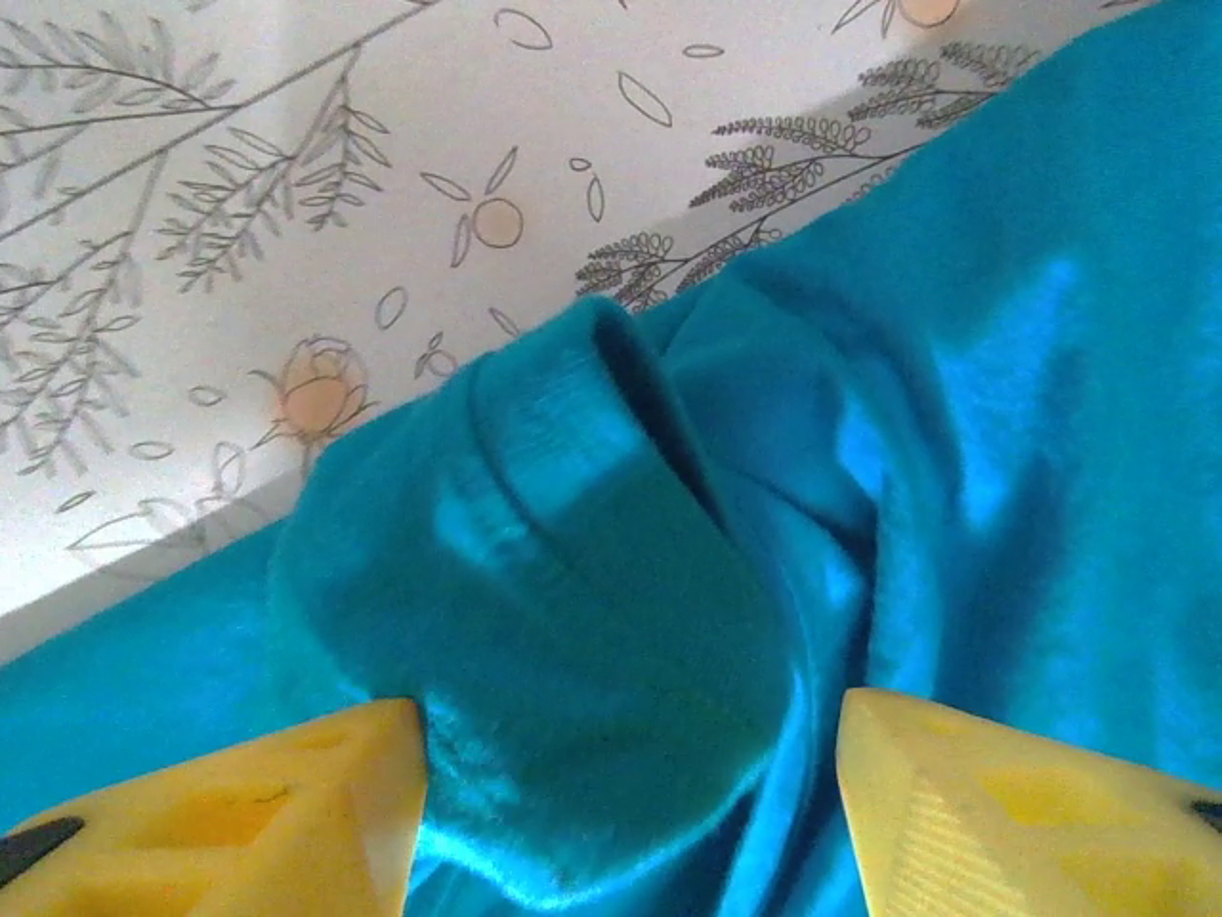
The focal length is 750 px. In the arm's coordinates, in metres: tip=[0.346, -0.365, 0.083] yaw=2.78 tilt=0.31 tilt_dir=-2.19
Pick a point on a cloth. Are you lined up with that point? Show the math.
Cloth: at (905, 453)
Where the gripper would land: (631, 731)
Error right in the picture ≈ 0.048 m
Error up in the picture ≈ 0.030 m
Picture right, in the arm's axes = (cos(yaw), sin(yaw)) = (cos(2.78), sin(2.78)) = (-0.935, 0.354)
Picture up, in the arm's axes = (-sin(yaw), cos(yaw)) = (-0.354, -0.935)
Move = error right · picture right + error up · picture up = 0.048 · (-0.935, 0.354) + 0.030 · (-0.354, -0.935) = (-0.056, -0.011) m
Target = tip + move = (0.346, -0.365) + (-0.056, -0.011) = (0.290, -0.376) m
Distance to move = √((-0.056)² + (-0.011)²) = 0.057 m
Lined up (within 0.02 m)? 0.057 ≥ 0.02, so no
